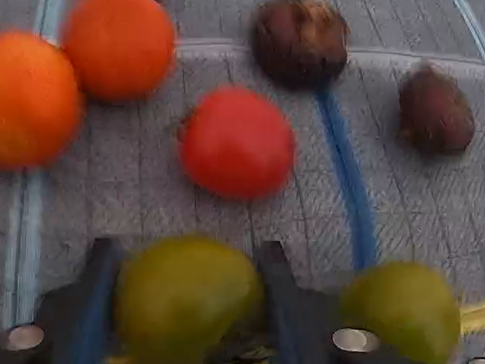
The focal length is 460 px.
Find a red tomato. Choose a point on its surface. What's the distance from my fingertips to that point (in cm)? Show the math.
Where the fingertips would meet: pixel (185, 252), depth ≈ 13.1 cm
Red tomato: pixel (237, 141), depth ≈ 12.3 cm
Ahead = object depth - fingertip depth = 12.3 - 13.1 = -0.8 cm
Right of the fingertips ≈ 1.4 cm
Down from the fingertips ≈ -3.2 cm
Total distance = √(ahead² + right² + down²) = √((-0.8)² + 1.4² + (-3.2)²) = 3.6 cm
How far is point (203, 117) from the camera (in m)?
0.125
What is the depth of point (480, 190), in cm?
15.1
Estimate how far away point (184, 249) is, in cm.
10.3
